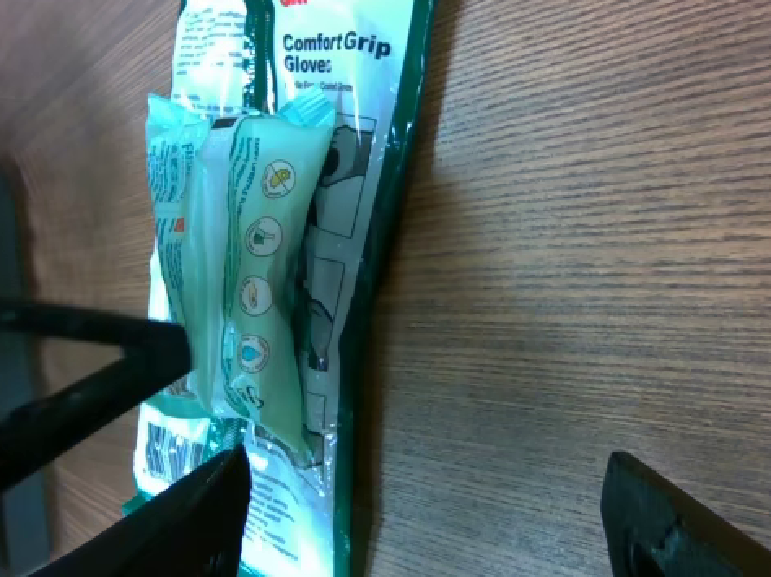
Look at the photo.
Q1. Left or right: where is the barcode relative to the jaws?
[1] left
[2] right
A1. 1

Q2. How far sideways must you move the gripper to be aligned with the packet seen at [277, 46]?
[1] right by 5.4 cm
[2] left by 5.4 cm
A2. 2

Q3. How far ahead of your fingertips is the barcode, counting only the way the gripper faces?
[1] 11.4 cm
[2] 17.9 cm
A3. 1

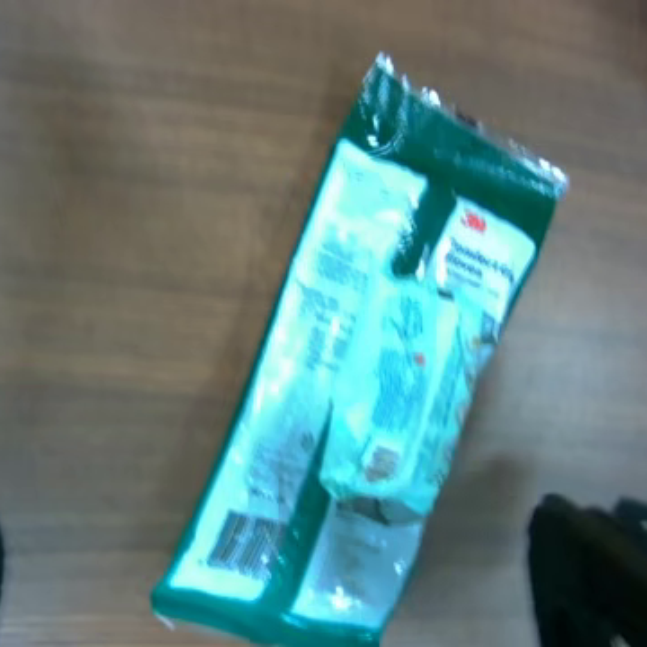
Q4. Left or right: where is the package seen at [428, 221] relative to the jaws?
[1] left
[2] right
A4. 2

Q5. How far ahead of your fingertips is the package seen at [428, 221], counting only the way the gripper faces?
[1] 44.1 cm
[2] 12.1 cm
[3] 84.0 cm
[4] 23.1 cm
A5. 4

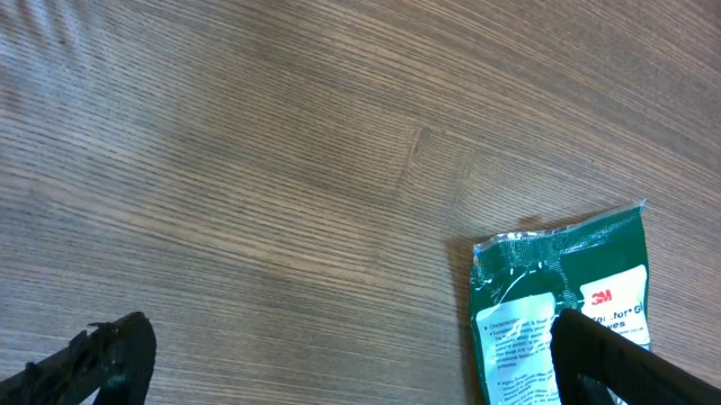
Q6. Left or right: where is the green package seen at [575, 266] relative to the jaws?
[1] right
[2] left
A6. 1

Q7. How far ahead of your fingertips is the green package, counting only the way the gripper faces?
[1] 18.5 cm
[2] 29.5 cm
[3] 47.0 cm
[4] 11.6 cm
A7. 4

